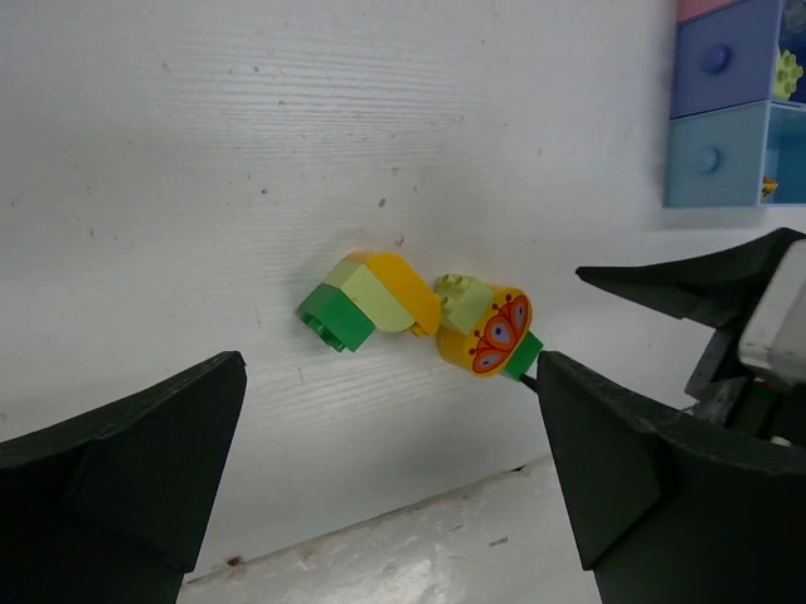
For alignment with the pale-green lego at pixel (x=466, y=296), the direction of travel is right.
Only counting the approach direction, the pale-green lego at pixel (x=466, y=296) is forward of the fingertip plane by 4 inches.
